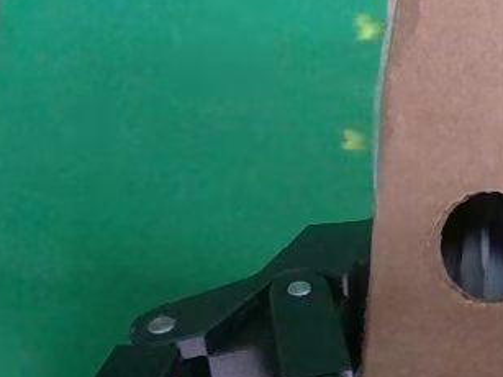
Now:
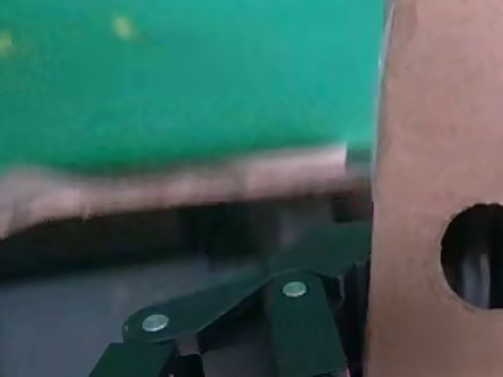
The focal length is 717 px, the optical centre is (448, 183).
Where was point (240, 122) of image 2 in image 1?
out of view
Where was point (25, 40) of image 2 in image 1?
out of view
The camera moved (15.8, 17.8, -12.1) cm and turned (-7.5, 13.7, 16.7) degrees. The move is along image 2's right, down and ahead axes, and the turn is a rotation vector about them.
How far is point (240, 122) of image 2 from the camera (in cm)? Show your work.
Same point in image 1: out of view, so can't triangulate
Estimated depth ≈ 45.3 cm
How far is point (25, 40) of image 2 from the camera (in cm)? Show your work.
Same point in image 1: out of view, so can't triangulate
Estimated depth ≈ 41.2 cm
